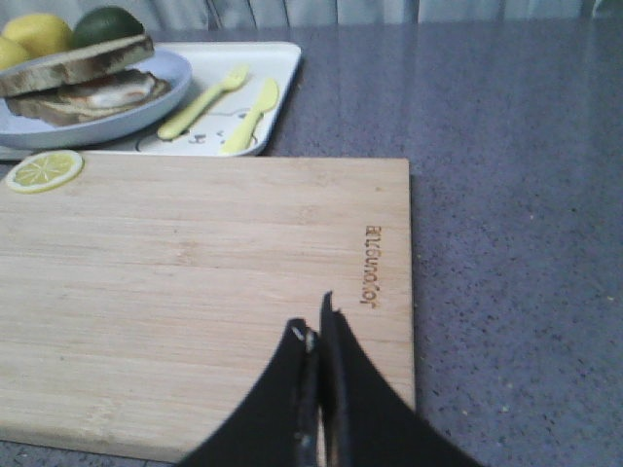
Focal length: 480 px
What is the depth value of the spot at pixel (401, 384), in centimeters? 22.6
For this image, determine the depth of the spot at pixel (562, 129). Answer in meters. 0.431
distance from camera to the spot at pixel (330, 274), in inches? 11.2
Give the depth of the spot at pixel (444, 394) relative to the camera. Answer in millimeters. 239
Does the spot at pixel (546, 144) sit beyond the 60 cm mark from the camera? no
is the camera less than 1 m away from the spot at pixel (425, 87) yes
